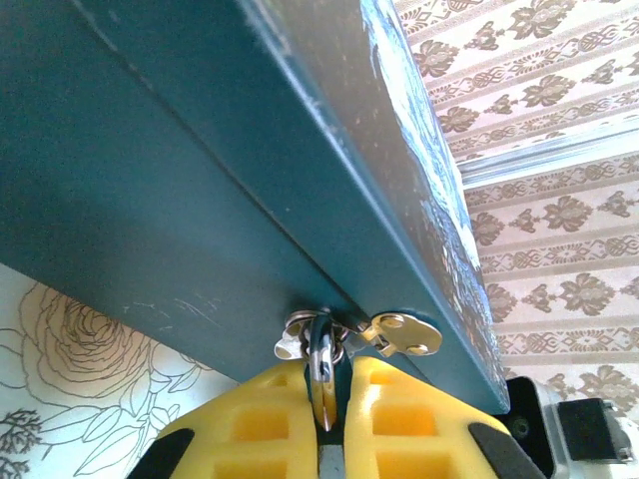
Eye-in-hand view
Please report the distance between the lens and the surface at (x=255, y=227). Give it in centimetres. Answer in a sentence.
From the lens, the surface at (x=255, y=227) is about 6.9 centimetres away.
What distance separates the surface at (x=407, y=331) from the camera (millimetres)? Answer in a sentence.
The surface at (x=407, y=331) has a depth from the camera of 87 millimetres.
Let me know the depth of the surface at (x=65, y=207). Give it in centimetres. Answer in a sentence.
The camera is separated from the surface at (x=65, y=207) by 7.2 centimetres.
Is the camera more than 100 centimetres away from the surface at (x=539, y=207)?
no
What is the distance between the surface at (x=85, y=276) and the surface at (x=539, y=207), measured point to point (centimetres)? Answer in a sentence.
In the real scene, the surface at (x=85, y=276) and the surface at (x=539, y=207) are separated by 74.6 centimetres, point to point.
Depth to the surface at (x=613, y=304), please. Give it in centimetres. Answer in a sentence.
Along the camera's viewing axis, the surface at (x=613, y=304) is 58.1 centimetres out.
